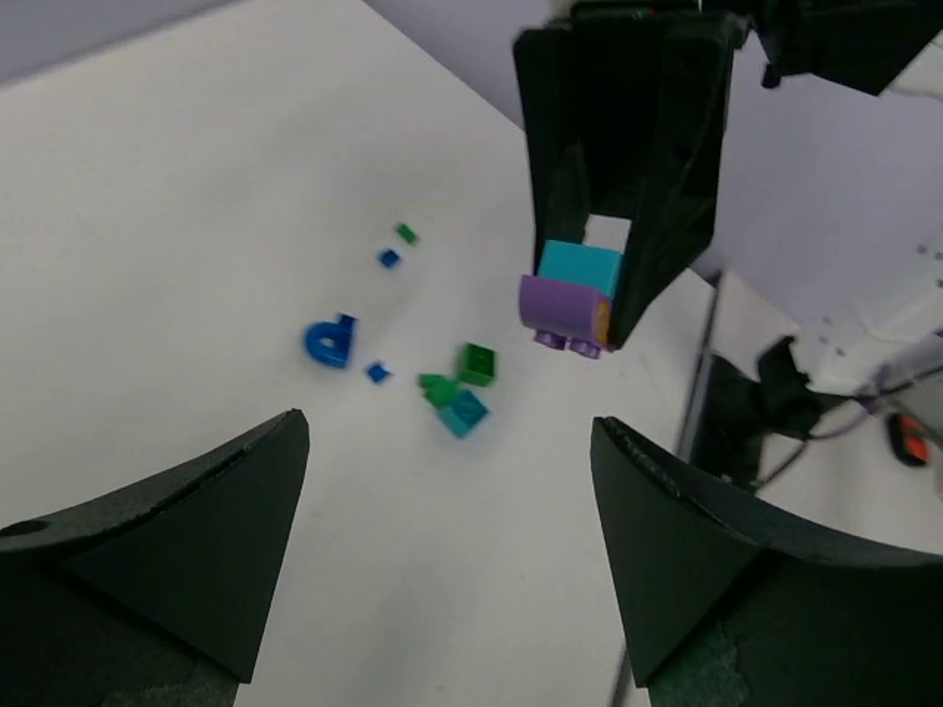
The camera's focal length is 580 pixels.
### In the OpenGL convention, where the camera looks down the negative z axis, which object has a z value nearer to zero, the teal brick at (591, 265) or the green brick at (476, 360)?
the teal brick

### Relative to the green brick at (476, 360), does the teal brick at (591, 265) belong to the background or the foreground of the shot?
the foreground

